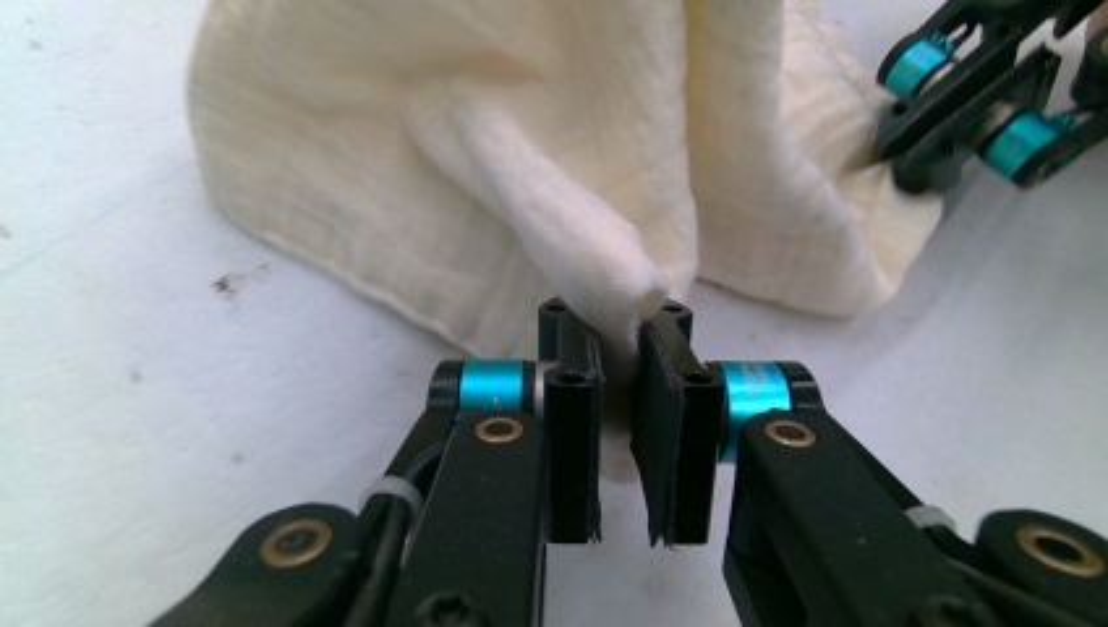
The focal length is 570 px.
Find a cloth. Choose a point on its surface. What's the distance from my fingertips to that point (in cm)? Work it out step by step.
Where the fingertips would meet: pixel (602, 351), depth ≈ 11.4 cm
Cloth: pixel (497, 152), depth ≈ 9.8 cm
Forward = object depth − fingertip depth = 9.8 − 11.4 = -1.6 cm
Right of the fingertips ≈ -1.9 cm
Down from the fingertips ≈ -3.5 cm
Total distance = √(forward² + right² + down²) = √((-1.6)² + (-1.9)² + (-3.5)²) = 4.3 cm
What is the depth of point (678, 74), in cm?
9.6
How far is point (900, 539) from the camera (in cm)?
5.4
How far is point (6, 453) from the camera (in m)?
0.116
